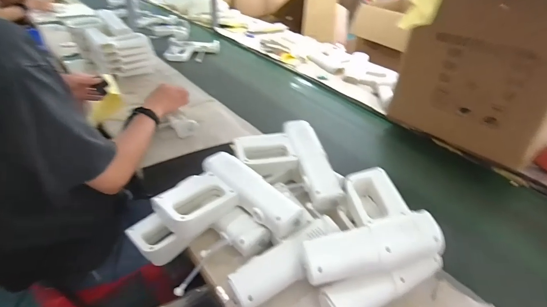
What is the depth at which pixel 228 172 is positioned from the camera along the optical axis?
61.4 cm

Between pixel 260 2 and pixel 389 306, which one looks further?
pixel 260 2

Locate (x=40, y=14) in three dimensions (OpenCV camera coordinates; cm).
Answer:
(-150.5, -90.0, 202.7)

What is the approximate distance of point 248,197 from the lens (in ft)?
1.88

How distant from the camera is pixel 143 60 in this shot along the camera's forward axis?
1227mm

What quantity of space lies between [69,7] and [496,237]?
8.637ft

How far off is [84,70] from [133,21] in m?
0.44

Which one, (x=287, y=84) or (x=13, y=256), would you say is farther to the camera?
(x=287, y=84)

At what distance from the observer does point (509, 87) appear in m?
0.70

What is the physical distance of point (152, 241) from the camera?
0.57 meters

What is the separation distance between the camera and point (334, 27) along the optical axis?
225.2cm

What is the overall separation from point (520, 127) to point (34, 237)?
1.08 metres

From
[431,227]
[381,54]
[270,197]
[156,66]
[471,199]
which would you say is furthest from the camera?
[381,54]

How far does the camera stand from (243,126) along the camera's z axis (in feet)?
3.06

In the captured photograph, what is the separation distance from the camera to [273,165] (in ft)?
2.34

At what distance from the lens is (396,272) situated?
19.02 inches

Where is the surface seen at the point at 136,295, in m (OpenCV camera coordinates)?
(-0.435, 0.450, 0.995)

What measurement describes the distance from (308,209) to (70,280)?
58.8cm

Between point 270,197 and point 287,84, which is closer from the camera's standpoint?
point 270,197

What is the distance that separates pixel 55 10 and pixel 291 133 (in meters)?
2.18

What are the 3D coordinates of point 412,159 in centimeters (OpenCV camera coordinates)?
(39.3, 1.7, 89.2)

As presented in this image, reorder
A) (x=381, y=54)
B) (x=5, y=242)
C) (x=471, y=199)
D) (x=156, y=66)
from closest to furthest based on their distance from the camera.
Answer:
1. (x=5, y=242)
2. (x=471, y=199)
3. (x=156, y=66)
4. (x=381, y=54)

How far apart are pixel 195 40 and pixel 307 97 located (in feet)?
2.41
